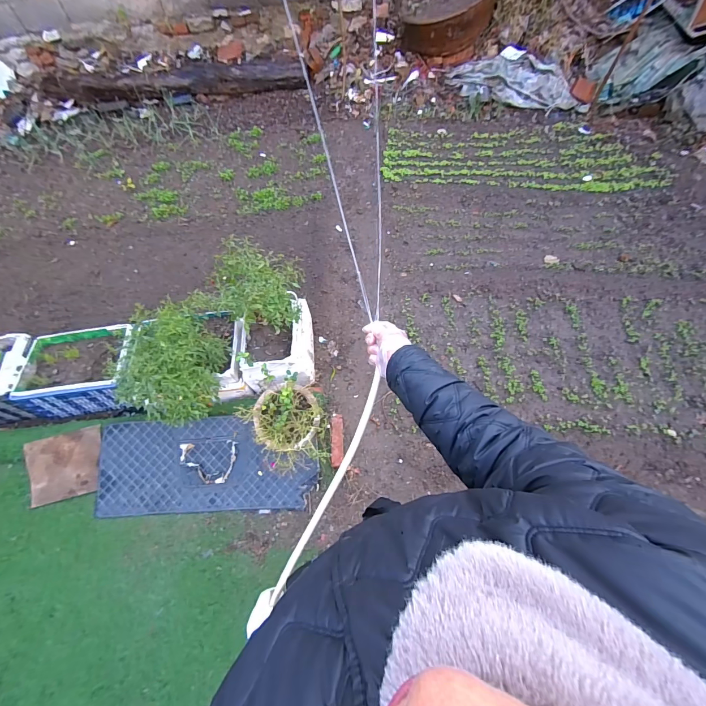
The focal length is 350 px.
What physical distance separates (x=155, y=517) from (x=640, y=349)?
7.494ft

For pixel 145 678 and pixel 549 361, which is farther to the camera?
pixel 549 361

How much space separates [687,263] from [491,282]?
104.2cm

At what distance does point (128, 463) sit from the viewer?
1.487 metres

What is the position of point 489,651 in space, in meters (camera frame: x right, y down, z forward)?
(0.059, 0.129, 0.150)

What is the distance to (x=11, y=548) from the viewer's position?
1.436m

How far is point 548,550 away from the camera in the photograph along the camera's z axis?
218mm

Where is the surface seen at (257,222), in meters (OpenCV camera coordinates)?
(-0.603, -0.820, 2.180)

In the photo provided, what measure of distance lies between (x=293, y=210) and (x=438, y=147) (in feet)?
3.750

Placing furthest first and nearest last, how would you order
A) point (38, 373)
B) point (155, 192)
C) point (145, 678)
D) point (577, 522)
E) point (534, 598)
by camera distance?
point (155, 192), point (38, 373), point (145, 678), point (577, 522), point (534, 598)

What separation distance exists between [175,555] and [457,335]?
5.116ft

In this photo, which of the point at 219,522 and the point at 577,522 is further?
the point at 219,522

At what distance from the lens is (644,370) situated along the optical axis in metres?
1.558

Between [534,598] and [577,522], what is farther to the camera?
[577,522]

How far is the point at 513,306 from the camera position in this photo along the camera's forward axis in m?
1.787

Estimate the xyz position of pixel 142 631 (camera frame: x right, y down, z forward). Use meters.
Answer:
(-0.764, 1.013, 1.260)

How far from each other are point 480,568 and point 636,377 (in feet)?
5.860

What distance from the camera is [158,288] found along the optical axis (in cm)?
196.6

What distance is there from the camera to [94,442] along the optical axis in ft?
4.929

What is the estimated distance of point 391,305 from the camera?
1.763m

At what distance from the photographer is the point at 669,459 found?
52.65 inches

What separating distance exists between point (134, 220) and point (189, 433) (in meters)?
1.575

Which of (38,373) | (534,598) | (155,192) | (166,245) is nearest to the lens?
(534,598)
